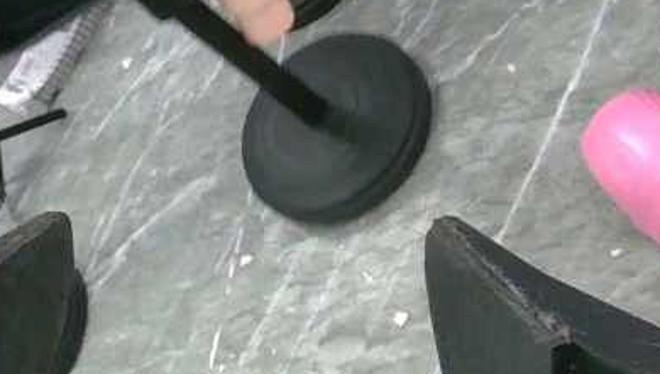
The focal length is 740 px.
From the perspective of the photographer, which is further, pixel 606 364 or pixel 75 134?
pixel 75 134

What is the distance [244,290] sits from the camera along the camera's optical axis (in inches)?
16.16

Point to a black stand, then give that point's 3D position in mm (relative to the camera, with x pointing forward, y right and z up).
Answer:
(341,129), at (392, 5, 31)

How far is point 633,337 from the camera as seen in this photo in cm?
8.7

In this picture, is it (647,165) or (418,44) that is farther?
(418,44)

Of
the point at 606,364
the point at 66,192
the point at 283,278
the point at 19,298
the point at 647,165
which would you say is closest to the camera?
the point at 606,364

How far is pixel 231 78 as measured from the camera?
0.50 metres

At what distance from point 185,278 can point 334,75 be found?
5.98 inches

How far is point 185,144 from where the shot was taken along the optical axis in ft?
1.64

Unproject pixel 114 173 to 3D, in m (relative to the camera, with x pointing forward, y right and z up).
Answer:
(0.539, -0.162, 0.010)

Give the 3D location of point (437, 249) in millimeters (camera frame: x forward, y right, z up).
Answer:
(140, 20, -11)

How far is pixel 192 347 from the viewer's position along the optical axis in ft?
1.37

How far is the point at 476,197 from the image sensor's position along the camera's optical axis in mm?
345

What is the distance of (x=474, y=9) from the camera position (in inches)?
15.36

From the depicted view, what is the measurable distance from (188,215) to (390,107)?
0.525 feet

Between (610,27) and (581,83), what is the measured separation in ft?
0.10

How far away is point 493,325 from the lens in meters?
0.10

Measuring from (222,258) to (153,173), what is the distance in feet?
0.36
